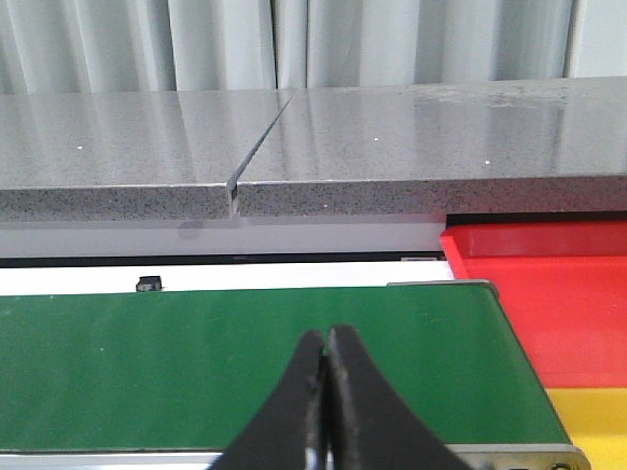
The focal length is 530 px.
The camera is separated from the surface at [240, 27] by 1.066 m.
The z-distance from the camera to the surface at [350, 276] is 0.544 m.
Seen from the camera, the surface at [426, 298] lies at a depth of 0.371 m.
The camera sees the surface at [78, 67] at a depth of 1.171 m.
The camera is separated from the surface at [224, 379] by 0.305 m.
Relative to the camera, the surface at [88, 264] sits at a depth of 0.598 m.
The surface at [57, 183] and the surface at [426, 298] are 0.405 m apart.
